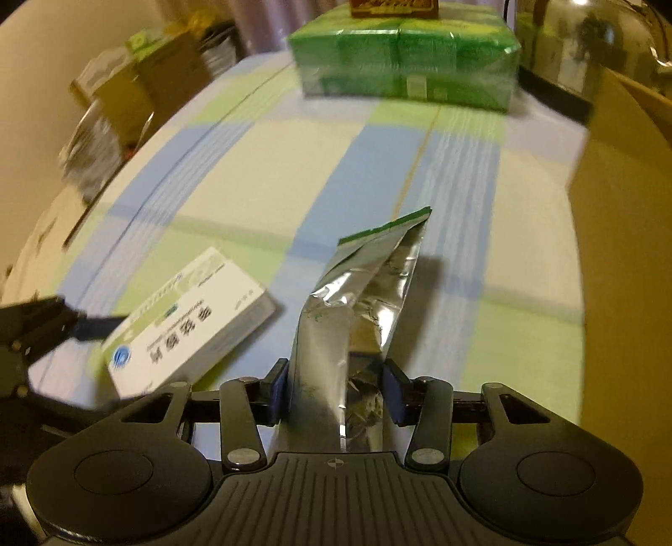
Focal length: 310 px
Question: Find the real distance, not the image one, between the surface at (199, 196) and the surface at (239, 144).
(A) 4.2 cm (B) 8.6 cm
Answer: (B) 8.6 cm

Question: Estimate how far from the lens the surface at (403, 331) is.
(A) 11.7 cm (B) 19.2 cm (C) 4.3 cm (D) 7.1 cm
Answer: (B) 19.2 cm

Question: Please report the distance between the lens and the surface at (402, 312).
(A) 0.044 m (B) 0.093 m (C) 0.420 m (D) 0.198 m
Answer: (D) 0.198 m

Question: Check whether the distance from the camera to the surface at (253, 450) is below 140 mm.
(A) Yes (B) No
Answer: (A) Yes

